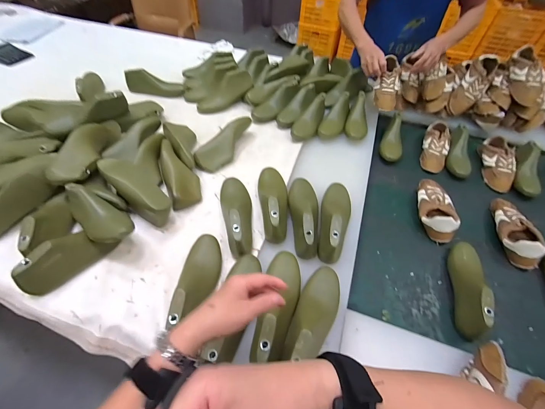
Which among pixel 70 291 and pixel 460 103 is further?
pixel 460 103

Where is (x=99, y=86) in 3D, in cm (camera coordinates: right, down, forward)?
(-70.2, -47.8, 105.6)

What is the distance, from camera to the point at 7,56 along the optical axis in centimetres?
124.4

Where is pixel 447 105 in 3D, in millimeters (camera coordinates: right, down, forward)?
(678, -384, 1009)

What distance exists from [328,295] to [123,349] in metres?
0.430

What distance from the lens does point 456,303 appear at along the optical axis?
1.999 ft

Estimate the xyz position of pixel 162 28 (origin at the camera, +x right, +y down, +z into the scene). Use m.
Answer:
(-0.921, -1.482, 2.191)

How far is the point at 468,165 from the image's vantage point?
35.91 inches

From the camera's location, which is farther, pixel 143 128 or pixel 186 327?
pixel 143 128

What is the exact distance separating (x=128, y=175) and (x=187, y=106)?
442 millimetres

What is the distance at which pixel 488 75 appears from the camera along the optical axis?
987 mm

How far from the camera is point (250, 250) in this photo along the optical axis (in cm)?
62.3

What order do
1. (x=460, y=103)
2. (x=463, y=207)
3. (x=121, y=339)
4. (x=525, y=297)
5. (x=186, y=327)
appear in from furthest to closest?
(x=460, y=103) > (x=463, y=207) > (x=525, y=297) > (x=121, y=339) > (x=186, y=327)

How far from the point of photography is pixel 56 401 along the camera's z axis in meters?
1.021

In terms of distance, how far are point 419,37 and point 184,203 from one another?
1133 millimetres

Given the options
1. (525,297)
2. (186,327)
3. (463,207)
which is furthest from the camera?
(463,207)

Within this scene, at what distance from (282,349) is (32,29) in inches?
80.09

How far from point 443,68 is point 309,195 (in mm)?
781

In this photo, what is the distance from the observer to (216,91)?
3.291ft

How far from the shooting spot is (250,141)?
90.0cm

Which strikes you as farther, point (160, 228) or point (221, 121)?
point (221, 121)

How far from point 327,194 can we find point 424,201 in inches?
12.00

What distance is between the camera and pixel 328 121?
36.62 inches
